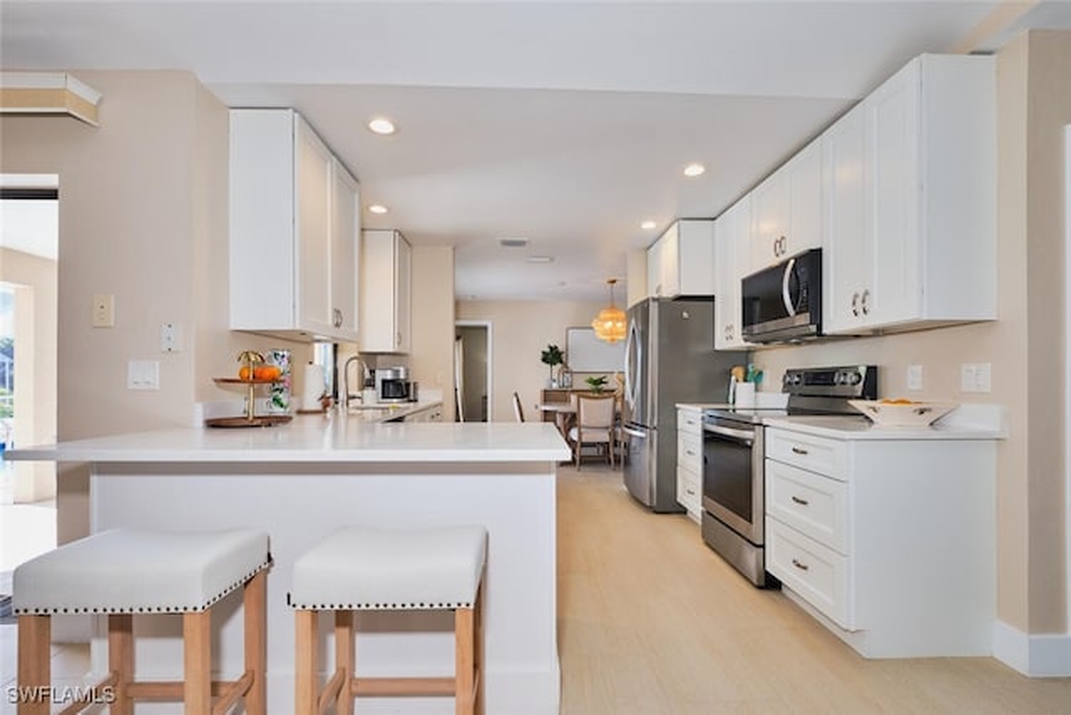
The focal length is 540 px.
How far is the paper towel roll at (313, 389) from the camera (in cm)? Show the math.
Endpoints: (315, 363), (312, 411)
Actual size ≈ 26.4 cm
Size in the image = √((315 - 312)² + (411 - 363)²) = 48 px
Depth = focal length × actual size / size in the image = 540 × 26.4 / 48 = 297.0 cm
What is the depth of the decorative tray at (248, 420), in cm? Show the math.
Endpoints: (204, 423), (291, 420)
Actual size ≈ 33.7 cm
Size in the image = √((291 - 204)² + (423 - 420)²) = 87 px
Depth = focal length × actual size / size in the image = 540 × 33.7 / 87 = 209.2 cm
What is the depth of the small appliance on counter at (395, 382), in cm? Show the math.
Endpoints: (374, 385), (416, 386)
Actual size ≈ 31.6 cm
Size in the image = √((416 - 374)² + (386 - 385)²) = 42 px
Depth = focal length × actual size / size in the image = 540 × 31.6 / 42 = 406.3 cm
